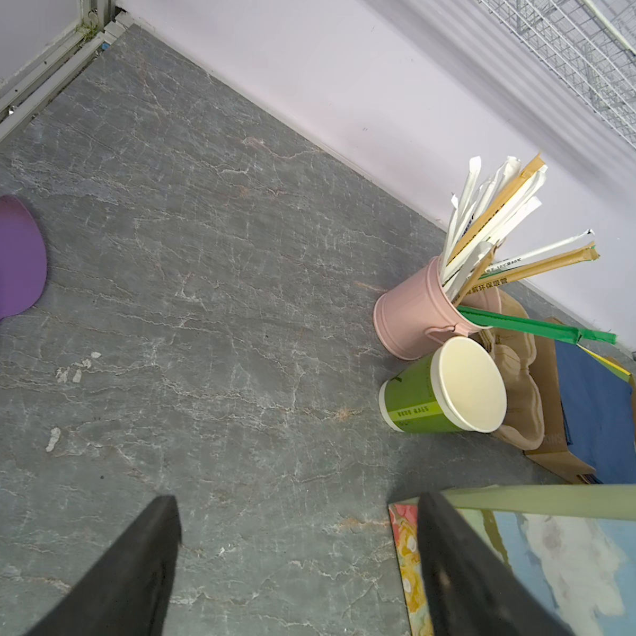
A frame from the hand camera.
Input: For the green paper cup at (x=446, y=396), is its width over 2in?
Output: yes
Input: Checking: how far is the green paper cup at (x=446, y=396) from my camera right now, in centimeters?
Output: Approximately 33.0cm.
